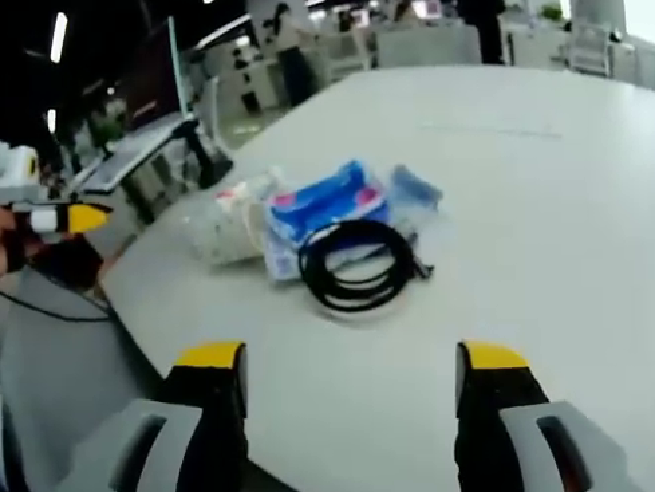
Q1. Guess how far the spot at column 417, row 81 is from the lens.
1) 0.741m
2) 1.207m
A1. 1

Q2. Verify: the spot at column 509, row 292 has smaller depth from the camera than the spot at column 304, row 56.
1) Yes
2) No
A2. 1

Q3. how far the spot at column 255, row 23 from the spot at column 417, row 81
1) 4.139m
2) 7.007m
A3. 1

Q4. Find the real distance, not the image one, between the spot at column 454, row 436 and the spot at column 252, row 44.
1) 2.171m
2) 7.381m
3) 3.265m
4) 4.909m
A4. 4

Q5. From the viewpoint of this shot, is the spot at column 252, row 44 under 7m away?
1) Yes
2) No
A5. 1

